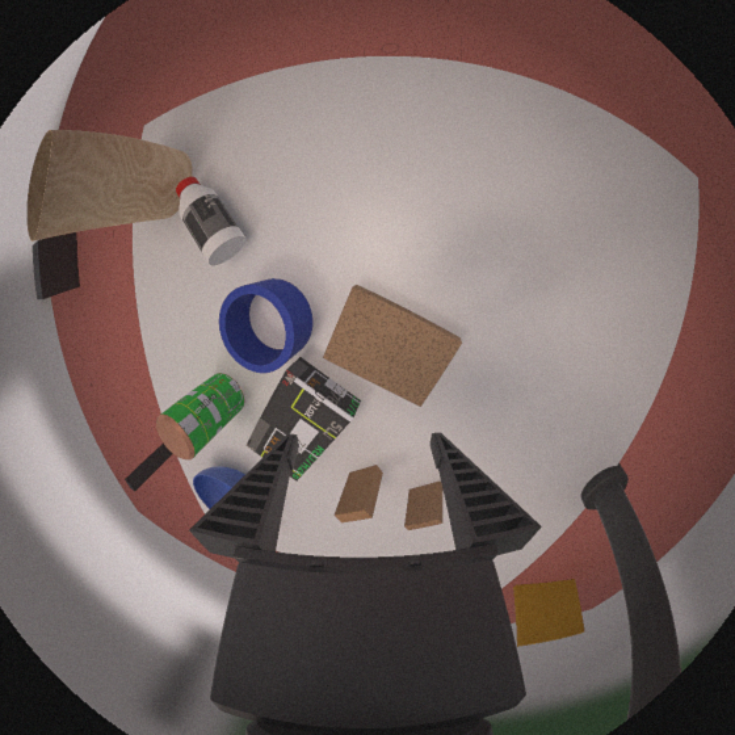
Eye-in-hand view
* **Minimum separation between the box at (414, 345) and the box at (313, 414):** 2.6 centimetres
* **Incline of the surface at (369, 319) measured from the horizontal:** 0°
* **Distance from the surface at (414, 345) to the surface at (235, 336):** 19.5 centimetres
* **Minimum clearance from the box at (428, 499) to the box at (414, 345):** 13.7 centimetres
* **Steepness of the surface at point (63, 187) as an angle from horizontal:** 90°
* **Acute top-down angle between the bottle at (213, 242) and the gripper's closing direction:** 55°
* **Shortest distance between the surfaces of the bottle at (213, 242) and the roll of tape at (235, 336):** 4.6 centimetres
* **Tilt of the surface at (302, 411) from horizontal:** 0°
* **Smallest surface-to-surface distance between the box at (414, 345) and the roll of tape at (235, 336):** 2.6 centimetres
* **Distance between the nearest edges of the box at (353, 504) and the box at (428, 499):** 4.9 centimetres
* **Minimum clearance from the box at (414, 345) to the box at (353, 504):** 12.2 centimetres
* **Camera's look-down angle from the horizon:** 63°
